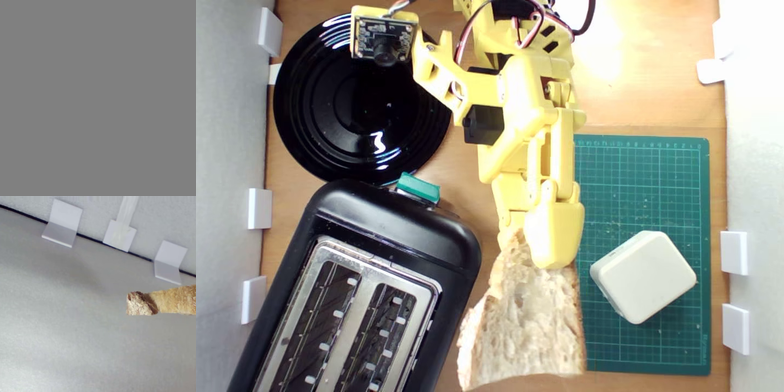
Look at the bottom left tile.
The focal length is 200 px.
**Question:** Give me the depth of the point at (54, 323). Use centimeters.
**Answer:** around 41.3 centimeters

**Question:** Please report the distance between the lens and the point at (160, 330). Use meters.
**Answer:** around 0.458 meters

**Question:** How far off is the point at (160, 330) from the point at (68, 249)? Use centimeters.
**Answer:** around 28.6 centimeters

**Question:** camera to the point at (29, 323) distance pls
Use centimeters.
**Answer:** around 40.3 centimeters

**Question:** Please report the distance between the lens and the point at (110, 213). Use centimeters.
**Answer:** around 51.0 centimeters

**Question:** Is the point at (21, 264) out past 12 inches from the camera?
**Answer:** yep

